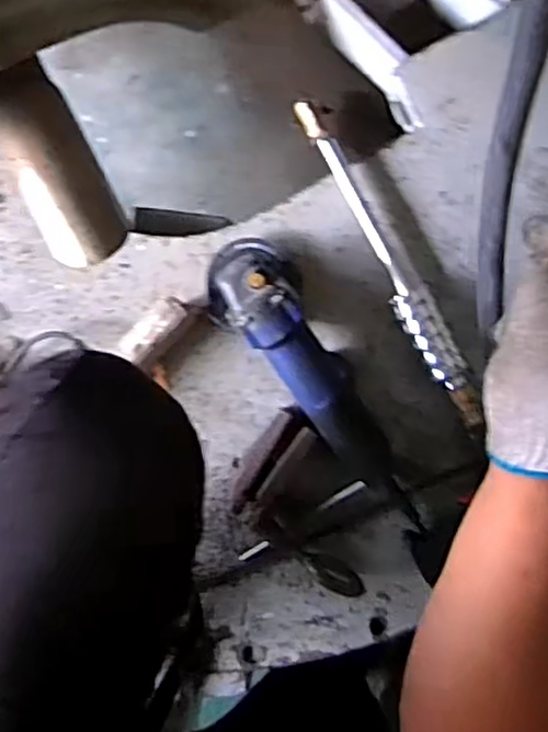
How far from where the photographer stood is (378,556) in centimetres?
79.6

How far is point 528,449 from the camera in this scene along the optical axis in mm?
383

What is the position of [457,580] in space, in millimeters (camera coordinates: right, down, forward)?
(112, 130, 433)

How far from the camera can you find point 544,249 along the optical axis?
357 mm

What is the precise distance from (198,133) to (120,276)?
60.9 cm

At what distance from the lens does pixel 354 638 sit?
0.809m

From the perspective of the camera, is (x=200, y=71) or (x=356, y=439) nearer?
(x=356, y=439)

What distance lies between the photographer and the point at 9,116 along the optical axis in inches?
19.95

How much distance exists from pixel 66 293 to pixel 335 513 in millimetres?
391

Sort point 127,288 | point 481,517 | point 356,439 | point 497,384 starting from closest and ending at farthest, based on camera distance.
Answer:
1. point 497,384
2. point 481,517
3. point 356,439
4. point 127,288

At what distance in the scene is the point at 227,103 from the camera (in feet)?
4.482

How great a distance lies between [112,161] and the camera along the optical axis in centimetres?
130.8

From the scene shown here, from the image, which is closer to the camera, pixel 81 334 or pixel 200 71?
pixel 81 334

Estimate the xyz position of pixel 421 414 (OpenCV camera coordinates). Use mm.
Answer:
(166, 55, 805)

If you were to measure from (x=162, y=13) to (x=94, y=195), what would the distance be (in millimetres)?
127

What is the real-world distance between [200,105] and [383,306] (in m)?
0.762

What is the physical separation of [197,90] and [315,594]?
0.975 metres

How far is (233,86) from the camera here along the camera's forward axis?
1.373m

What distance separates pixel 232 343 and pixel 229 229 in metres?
0.128

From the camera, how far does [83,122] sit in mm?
1328

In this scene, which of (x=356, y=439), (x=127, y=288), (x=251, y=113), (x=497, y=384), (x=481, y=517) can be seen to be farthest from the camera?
(x=251, y=113)

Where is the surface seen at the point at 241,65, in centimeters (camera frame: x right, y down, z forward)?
(-5.9, -56.4, 137.8)

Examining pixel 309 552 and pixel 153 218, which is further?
pixel 153 218
